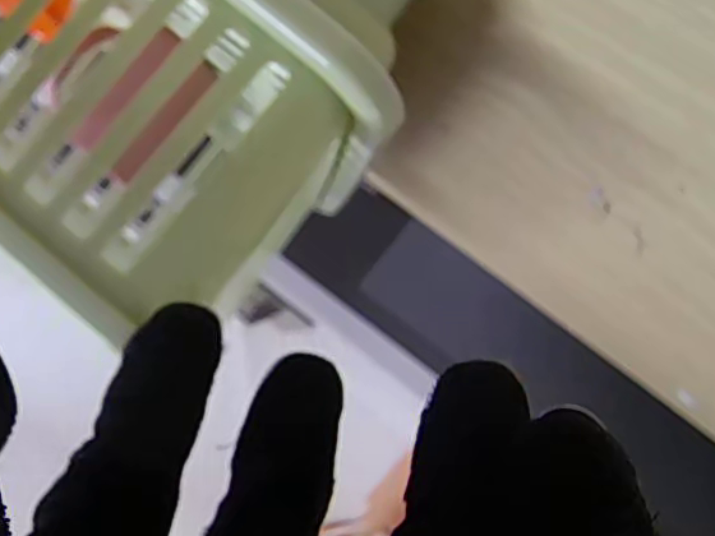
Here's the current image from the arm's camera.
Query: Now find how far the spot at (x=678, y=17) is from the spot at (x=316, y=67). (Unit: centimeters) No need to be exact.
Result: about 11 centimeters
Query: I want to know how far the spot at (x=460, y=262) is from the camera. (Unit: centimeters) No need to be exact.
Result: about 70 centimeters
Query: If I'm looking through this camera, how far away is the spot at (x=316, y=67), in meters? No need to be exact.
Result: about 0.27 meters
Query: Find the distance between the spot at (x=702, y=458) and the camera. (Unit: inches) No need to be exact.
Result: about 25 inches
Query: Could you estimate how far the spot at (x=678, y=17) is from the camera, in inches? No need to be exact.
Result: about 10 inches
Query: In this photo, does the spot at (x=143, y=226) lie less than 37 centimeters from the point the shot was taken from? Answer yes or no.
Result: yes
